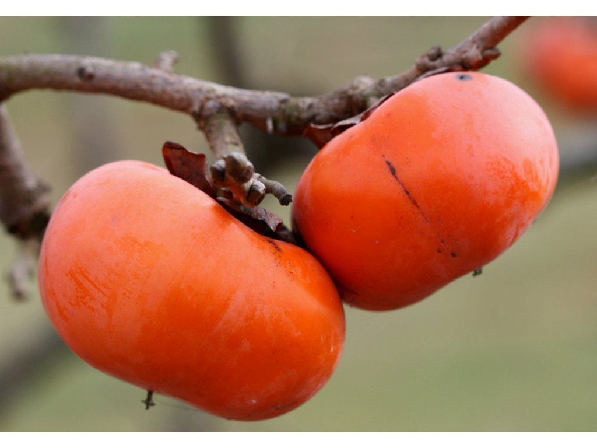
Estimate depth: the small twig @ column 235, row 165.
23.2 cm
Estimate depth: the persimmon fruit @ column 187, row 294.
24.0 cm
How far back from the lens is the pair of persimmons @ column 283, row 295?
25.0 cm
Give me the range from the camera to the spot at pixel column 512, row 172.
25.2 cm
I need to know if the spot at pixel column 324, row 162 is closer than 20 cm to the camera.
nope
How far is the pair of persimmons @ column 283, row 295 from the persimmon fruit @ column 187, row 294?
2.4 cm
